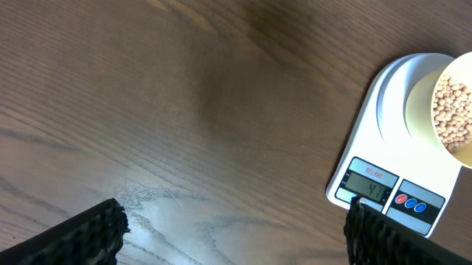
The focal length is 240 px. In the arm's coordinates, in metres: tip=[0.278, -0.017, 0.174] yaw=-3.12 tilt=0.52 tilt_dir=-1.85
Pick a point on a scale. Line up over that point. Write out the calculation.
Scale: pixel (383, 183)
Where the gripper would land: (209, 168)
Error right in the picture ≈ 0.208 m
Error up in the picture ≈ -0.017 m
Picture right, in the arm's axes = (cos(yaw), sin(yaw)) = (cos(-3.12), sin(-3.12)) = (-1.000, -0.022)
Picture up, in the arm's axes = (-sin(yaw), cos(yaw)) = (0.022, -1.000)
Move = error right × picture right + error up × picture up = 0.208 × (-1.000, -0.022) + (-0.017) × (0.022, -1.000) = (-0.208, 0.012) m
Target = tip + move = (0.278, -0.017) + (-0.208, 0.012) = (0.070, -0.005) m
Length of the move = √((-0.208)² + 0.012²) = 0.208 m
Already lined up (within 0.02 m)? 0.208 ≥ 0.02, so no
